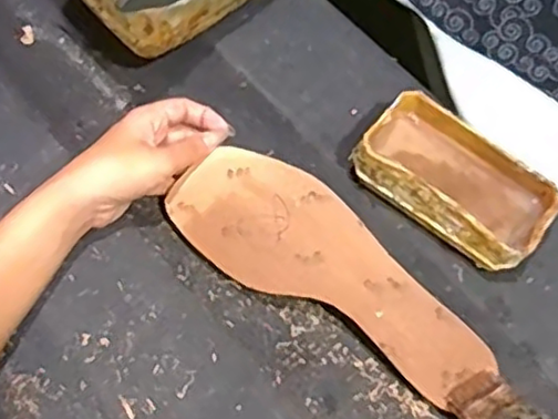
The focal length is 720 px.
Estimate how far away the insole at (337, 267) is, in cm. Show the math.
Opposite edges: (183, 174), (499, 372)
Actual size ≈ 24.5 cm
Apparent size = sqrt((499 - 183)^2 + (372 - 174)^2) = 373 px
Depth = focal length * actual size / apparent size = 720 * 24.5 / 373 = 47.3 cm
